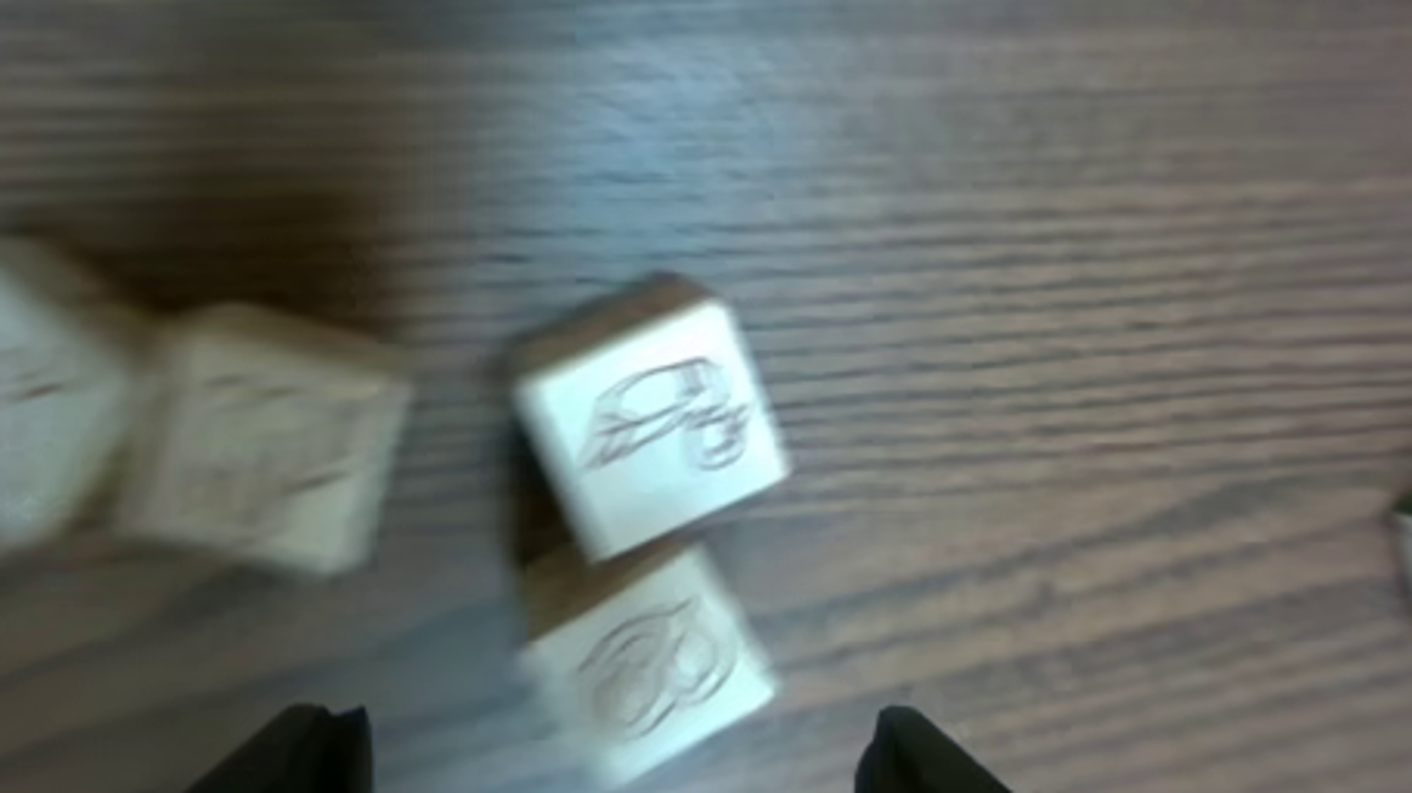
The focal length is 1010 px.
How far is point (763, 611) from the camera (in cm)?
18.5
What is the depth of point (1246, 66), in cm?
17.1
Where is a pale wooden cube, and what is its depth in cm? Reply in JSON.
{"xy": [283, 394], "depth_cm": 13.7}
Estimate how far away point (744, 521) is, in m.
0.18
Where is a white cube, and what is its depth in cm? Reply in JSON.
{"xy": [642, 658], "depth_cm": 15.1}
